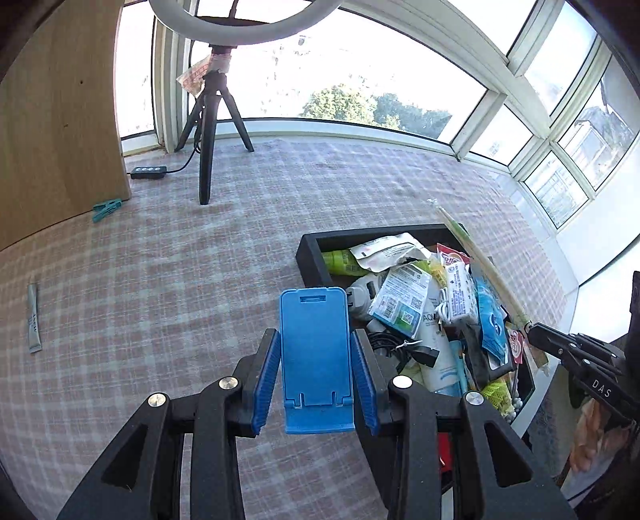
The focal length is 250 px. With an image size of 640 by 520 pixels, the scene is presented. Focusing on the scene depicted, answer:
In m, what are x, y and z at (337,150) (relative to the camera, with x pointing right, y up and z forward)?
(0.044, 0.257, 0.478)

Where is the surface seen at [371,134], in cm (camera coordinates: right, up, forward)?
(14.0, 34.9, 54.8)

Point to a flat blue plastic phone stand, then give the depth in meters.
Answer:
[314, 344], 0.114 meters

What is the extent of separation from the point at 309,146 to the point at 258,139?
107 mm

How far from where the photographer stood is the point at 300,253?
0.971ft

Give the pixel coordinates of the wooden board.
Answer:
(51, 132)

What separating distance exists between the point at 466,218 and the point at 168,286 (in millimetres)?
614

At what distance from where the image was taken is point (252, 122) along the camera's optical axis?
16.83 inches

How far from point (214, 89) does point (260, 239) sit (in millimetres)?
220

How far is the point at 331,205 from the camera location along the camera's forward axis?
384 mm

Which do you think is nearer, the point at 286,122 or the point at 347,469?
the point at 347,469

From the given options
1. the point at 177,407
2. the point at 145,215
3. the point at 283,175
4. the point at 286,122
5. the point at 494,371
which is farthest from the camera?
the point at 286,122

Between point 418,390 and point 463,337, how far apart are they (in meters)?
0.193

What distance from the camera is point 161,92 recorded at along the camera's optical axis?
252 mm

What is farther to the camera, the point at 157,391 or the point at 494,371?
the point at 494,371

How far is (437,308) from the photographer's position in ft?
0.827

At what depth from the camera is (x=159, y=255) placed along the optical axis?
0.857ft

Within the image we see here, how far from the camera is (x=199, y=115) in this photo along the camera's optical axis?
0.934 ft

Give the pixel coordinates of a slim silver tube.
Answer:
(34, 318)

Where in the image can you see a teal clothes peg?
(106,207)

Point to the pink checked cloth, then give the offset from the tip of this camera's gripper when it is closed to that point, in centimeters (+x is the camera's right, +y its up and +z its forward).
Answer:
[160,280], offset (-18.4, 2.4, 11.7)

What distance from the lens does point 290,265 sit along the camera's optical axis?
1.008ft
